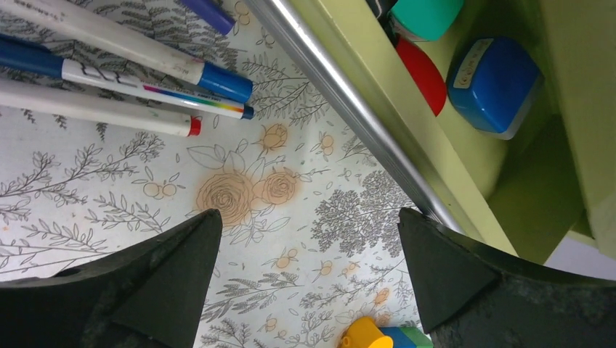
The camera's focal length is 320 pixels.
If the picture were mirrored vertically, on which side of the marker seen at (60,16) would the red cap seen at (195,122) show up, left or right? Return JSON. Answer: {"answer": "right"}
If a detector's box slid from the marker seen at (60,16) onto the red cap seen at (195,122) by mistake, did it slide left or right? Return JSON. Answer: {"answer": "right"}
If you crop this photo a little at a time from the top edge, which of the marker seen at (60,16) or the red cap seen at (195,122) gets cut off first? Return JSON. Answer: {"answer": "the marker"}
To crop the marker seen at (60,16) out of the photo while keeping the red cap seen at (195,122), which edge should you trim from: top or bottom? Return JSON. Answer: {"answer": "top"}
